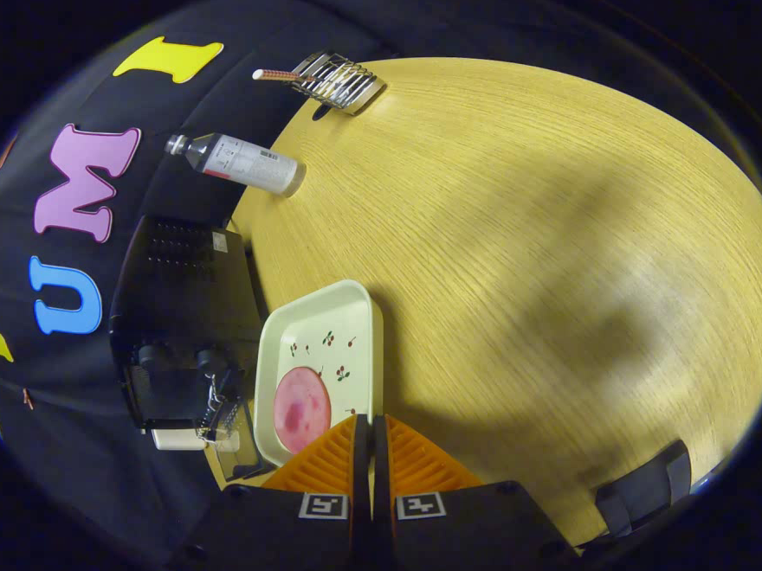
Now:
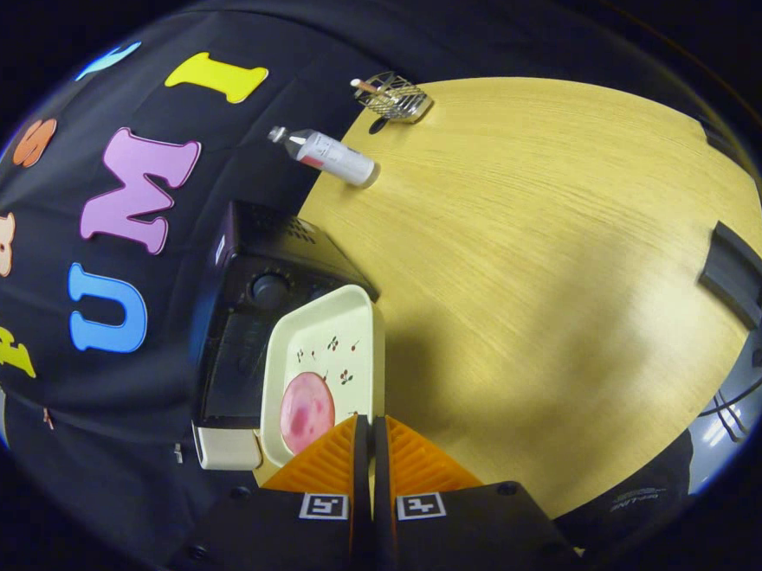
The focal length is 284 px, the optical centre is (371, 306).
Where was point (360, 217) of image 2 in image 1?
[273, 235]
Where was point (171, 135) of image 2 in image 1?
[113, 124]
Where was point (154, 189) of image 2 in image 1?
[96, 180]
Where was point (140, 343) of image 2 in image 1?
[97, 325]
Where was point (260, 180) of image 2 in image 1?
hidden
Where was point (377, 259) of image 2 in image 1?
[277, 296]
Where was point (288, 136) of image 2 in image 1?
[187, 145]
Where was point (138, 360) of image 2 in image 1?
[95, 339]
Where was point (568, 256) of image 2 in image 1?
[454, 386]
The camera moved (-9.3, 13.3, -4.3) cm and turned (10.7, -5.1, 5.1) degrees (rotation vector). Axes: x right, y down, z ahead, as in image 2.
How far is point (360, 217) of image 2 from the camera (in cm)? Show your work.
In image 1: (273, 235)
Lens distortion: too large to triangulate
Depth ≈ 43.7 cm
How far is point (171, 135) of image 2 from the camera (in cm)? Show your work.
In image 1: (113, 124)
Lens distortion: too large to triangulate
Depth ≈ 46.0 cm
